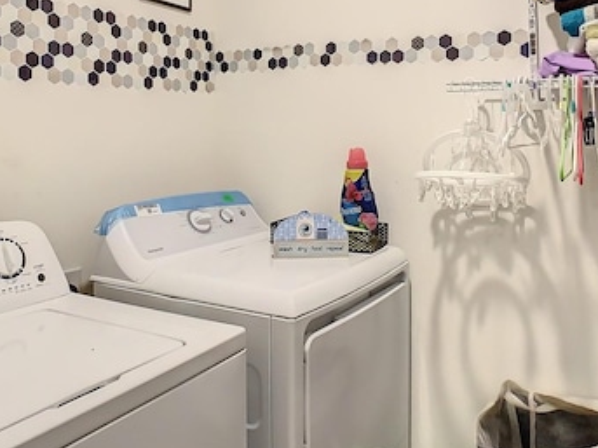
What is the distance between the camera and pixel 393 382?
1.86 meters

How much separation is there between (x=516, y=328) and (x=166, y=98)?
56.3 inches

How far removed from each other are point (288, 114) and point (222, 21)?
499 mm

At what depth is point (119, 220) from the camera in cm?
170

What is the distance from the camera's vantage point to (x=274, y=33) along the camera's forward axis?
214 centimetres

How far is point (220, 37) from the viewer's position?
2279 millimetres

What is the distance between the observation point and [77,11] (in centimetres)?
174

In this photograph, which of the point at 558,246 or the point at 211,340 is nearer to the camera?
the point at 211,340

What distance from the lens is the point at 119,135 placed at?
1930 millimetres

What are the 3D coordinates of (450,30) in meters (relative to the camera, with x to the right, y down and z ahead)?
(0.50, -0.63, 1.80)

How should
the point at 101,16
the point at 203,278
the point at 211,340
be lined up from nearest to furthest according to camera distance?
the point at 211,340 → the point at 203,278 → the point at 101,16

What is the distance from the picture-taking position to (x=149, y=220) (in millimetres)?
1747

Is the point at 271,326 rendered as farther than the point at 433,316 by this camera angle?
No

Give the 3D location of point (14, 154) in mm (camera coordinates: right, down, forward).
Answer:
(-796, -201, 1642)

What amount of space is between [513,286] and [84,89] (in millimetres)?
1478

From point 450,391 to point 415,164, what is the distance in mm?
754

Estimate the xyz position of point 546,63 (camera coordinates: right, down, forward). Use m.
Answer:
(0.66, -0.43, 1.48)

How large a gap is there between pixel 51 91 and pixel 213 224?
64cm

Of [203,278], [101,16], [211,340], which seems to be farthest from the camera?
[101,16]

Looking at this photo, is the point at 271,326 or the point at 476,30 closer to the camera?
the point at 271,326

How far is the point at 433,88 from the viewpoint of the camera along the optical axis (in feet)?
6.07

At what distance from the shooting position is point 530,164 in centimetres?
173

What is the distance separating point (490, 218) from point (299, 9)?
1.02 m
